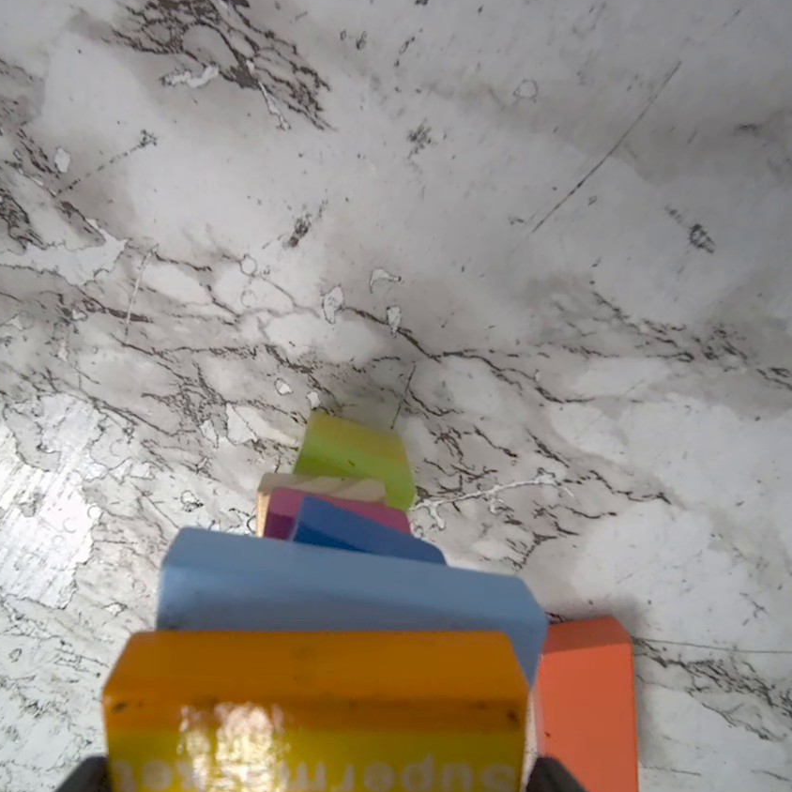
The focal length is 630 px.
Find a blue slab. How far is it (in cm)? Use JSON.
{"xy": [345, 588], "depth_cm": 9.8}
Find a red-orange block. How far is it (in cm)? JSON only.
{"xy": [585, 715], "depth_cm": 20.3}
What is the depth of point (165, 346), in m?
0.193
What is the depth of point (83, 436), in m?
0.201
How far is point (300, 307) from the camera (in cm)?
18.9
